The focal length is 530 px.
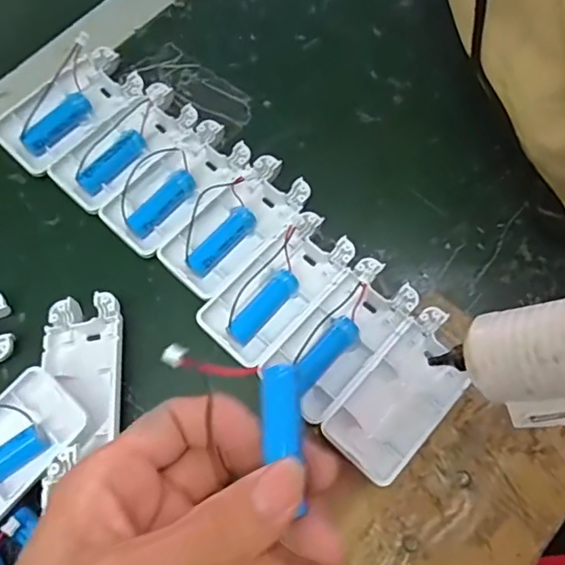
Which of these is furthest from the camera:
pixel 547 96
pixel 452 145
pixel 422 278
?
pixel 452 145

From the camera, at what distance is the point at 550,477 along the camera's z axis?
27.9 centimetres

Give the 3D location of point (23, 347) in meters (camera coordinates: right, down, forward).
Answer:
(-0.149, 0.037, 0.303)

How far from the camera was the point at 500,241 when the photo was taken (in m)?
0.33

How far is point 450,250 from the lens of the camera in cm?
32.3

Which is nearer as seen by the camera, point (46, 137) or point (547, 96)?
point (547, 96)

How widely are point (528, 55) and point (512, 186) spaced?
92 mm

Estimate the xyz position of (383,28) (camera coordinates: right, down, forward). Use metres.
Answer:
(0.073, -0.184, 0.380)

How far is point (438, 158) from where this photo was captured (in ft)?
1.14

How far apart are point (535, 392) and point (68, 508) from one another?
6.89 inches

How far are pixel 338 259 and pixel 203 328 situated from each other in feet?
0.29

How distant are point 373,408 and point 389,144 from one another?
0.17 m

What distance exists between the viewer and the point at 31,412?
26.8 cm

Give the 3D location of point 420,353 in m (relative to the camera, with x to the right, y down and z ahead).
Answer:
(0.078, 0.040, 0.298)

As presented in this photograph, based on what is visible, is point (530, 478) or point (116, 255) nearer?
point (530, 478)

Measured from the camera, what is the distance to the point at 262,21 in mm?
381

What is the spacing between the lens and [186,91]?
1.186 ft

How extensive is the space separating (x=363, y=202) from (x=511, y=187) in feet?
0.32

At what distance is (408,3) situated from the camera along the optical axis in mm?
388

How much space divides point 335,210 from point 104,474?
216mm

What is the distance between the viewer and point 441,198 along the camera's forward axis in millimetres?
338

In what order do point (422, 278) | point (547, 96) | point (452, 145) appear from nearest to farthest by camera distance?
point (547, 96) → point (422, 278) → point (452, 145)

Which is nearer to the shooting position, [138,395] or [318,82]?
[138,395]
